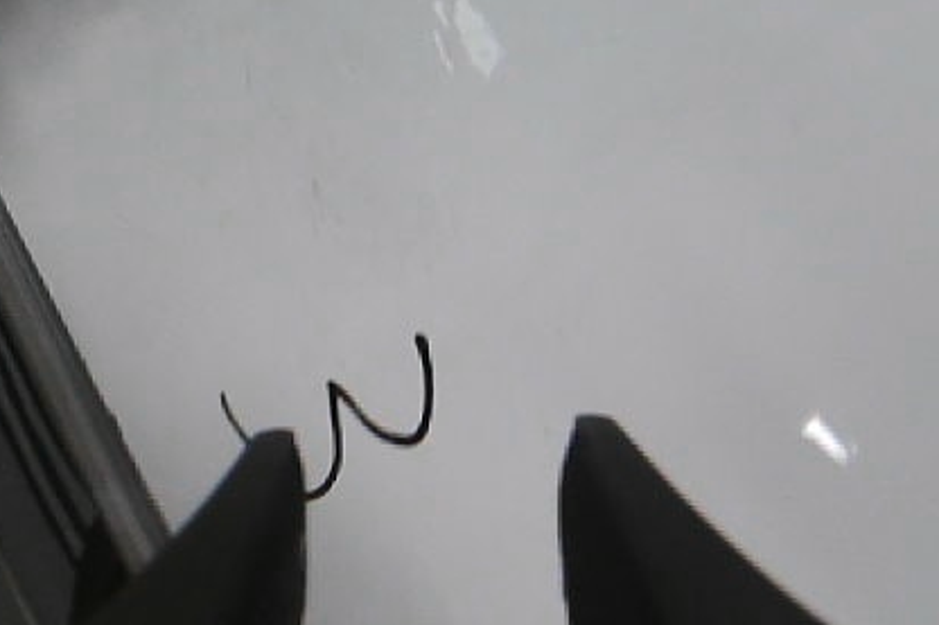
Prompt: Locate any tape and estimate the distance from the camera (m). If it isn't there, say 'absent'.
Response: absent

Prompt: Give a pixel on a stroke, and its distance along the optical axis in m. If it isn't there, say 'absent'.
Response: column 384, row 418, 0.352 m

